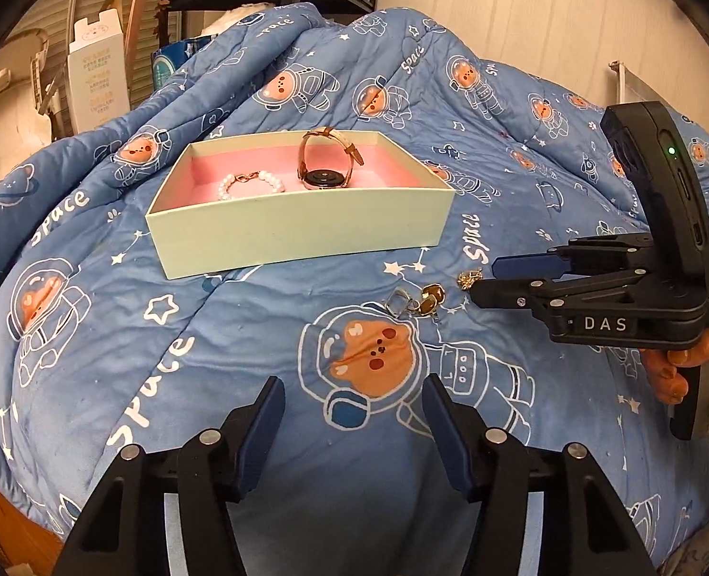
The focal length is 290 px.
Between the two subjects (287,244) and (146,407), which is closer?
(146,407)

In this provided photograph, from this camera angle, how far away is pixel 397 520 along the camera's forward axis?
8.4 centimetres

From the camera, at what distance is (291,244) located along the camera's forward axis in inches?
7.07

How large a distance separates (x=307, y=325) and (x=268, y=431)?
6.9 cm

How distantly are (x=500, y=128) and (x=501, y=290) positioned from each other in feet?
1.551

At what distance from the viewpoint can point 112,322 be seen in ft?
0.421

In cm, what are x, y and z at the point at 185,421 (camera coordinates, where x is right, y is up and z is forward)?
(-7.4, -5.7, 10.2)

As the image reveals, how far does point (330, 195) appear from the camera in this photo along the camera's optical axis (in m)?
0.164

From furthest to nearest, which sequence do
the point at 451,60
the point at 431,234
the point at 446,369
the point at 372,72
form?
the point at 451,60 → the point at 372,72 → the point at 431,234 → the point at 446,369

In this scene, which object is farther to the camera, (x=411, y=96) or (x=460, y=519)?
(x=411, y=96)

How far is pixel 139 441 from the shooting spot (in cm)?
8.8

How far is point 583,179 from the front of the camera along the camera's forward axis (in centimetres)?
45.3

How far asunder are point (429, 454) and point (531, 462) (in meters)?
0.052

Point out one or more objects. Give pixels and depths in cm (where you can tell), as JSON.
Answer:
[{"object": "pale green box", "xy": [303, 227], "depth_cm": 17.4}, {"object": "silver ring", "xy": [399, 304]}, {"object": "quilt", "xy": [213, 355], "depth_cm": 13.2}]

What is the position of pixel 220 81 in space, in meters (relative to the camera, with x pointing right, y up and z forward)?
(-0.169, 0.267, 0.276)

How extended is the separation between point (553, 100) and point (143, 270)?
0.751 m

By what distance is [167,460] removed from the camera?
62 mm

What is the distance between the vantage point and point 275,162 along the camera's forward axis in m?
0.275
